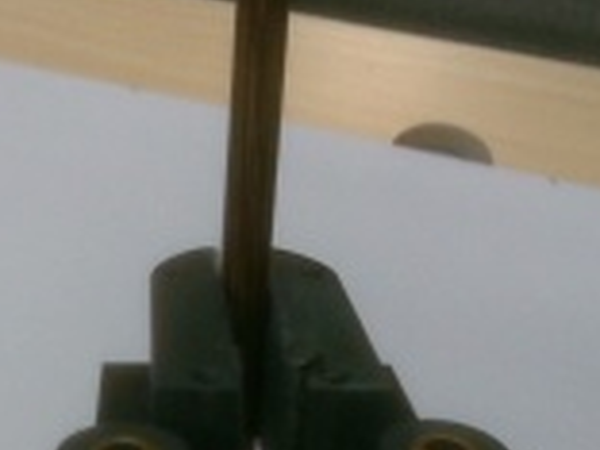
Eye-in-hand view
### Give a pixel on the slim brown wooden chopstick, and its distance along the optical axis in millimetres.
(x=263, y=28), 90 mm

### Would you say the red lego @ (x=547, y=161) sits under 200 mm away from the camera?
No red lego in view.

### Along the viewing direction, how far away is the spot at (x=28, y=90)? Use millimetres. Leave out the unit.
394

### please estimate depth for the spot at (x=282, y=190)
Use millimetres. Leave out the unit.
365

